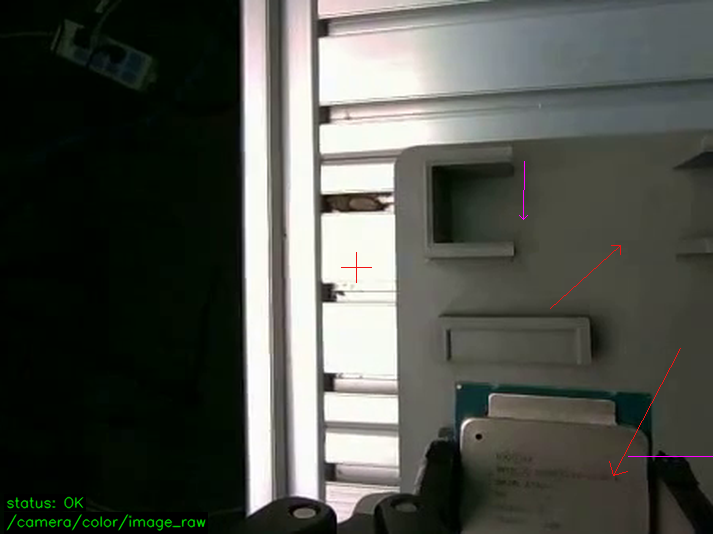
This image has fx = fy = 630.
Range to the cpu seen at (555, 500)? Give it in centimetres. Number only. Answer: 13.6
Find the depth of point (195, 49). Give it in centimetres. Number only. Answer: 109.1
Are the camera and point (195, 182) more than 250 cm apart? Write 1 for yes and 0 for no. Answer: 0
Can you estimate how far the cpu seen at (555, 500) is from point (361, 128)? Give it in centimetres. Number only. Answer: 17.8
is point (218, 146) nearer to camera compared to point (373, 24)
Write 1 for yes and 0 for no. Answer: 0
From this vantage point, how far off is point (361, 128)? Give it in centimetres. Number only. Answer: 27.0
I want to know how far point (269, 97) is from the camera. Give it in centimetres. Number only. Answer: 27.5
